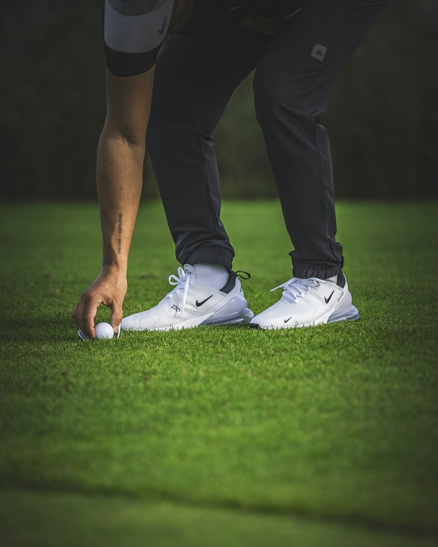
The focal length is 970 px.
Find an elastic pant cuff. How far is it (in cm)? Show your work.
Position in the image: (210, 257)
Edge pixels: (180, 260), (233, 257)
Size in the image = √((233 − 180)² + (260 − 257)²) = 53 px
True size ≈ 12.4 cm
Distance = focal length × true size ÷ size in the image = 970 × 12.4 ÷ 53 = 226.9 cm
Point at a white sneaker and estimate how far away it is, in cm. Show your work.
Position in the image: (192, 306)
Edge pixels: (122, 319), (244, 297)
Size in the image = √((244 − 122)² + (319 − 297)²) = 124 px
True size ≈ 28.3 cm
Distance = focal length × true size ÷ size in the image = 970 × 28.3 ÷ 124 = 221.4 cm
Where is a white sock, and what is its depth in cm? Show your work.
Position in the image: (212, 275)
Edge pixels: (194, 269), (227, 280)
Size in the image = √((227 − 194)² + (280 − 269)²) = 35 px
True size ≈ 8.2 cm
Distance = focal length × true size ÷ size in the image = 970 × 8.2 ÷ 35 = 227.3 cm
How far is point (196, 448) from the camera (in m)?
1.506
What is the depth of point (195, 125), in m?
2.299
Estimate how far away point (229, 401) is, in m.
1.666
